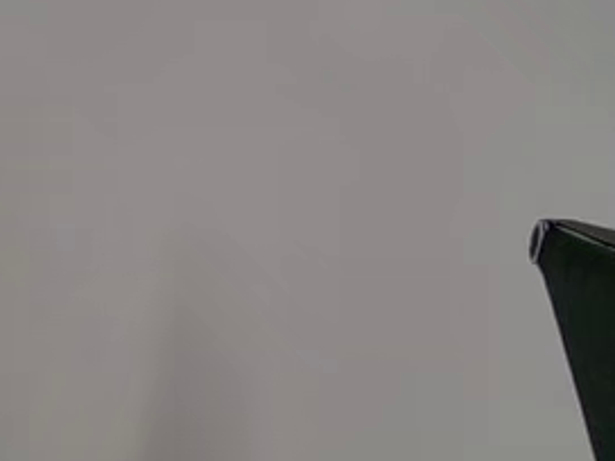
How far is the spot at <598, 312> to the spot at <270, 383>?
[a] 15.7 cm
[b] 10.4 cm
Answer:
[b] 10.4 cm
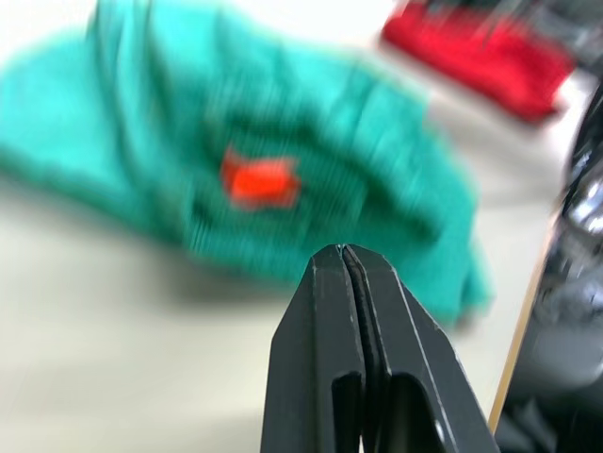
How far is the spot at <144, 67> to the spot at <300, 238>?
[a] 12.0 cm
[b] 24.9 cm
[c] 2.8 cm
[d] 5.8 cm
Answer:
[a] 12.0 cm
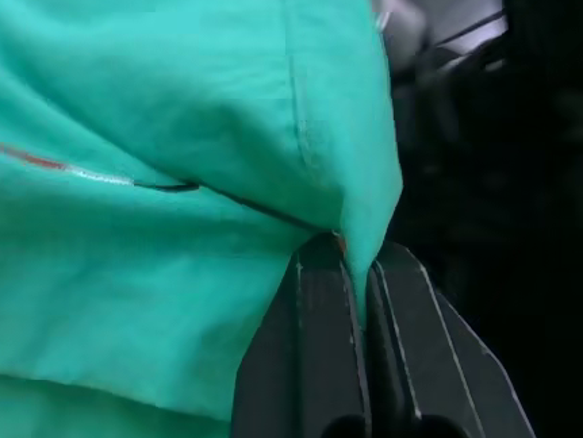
How far is the spot at <81, 231> to the spot at <455, 352>?
[a] 3.9 cm
[b] 1.4 cm
[c] 2.3 cm
[d] 6.6 cm
Answer:
[d] 6.6 cm
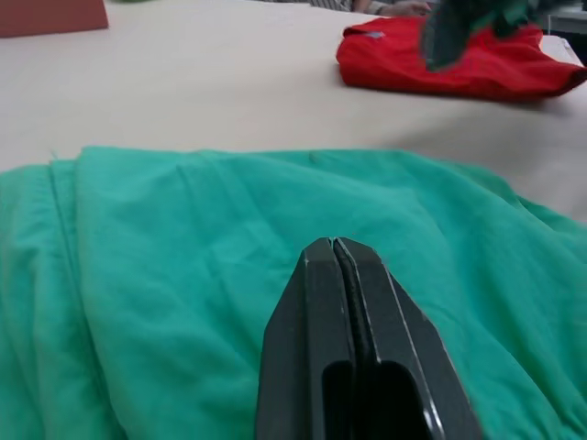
How far is the spot at <354, 207> to the spot at <104, 330>?
[a] 4.9 cm
[b] 10.3 cm
[c] 21.3 cm
Answer:
[b] 10.3 cm
